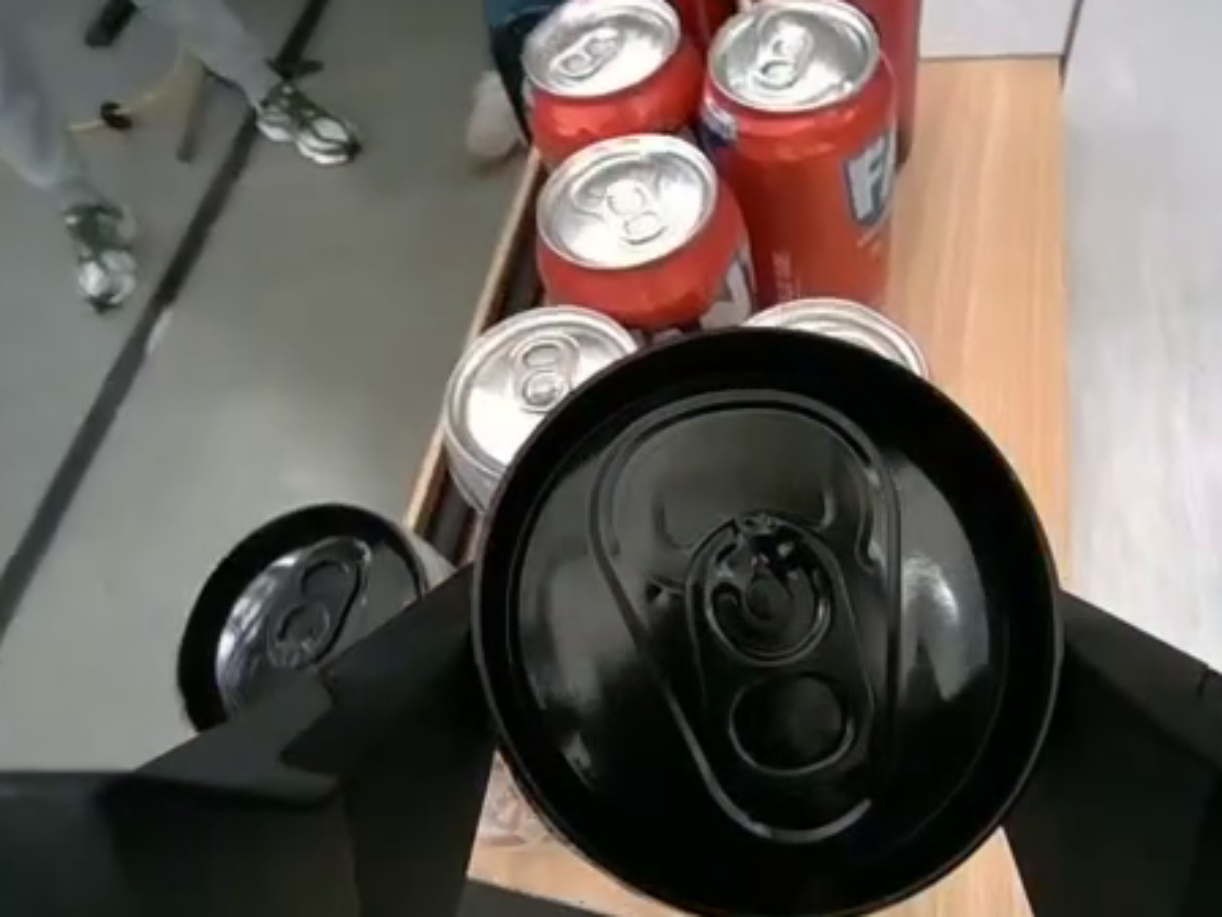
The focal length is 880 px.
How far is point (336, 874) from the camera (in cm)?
6.3
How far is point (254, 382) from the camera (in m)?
1.594
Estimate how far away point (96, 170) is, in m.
2.048
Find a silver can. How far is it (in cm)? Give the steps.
Location: (553, 344)
Edge pixels: (450, 458), (587, 311)
Span in the image = √((587 - 450)² + (458 - 311)²) = 201 px
True span ≈ 5.4 cm
Distance = focal length · true span / span in the image = 880 · 5.4 / 201 = 23.6 cm
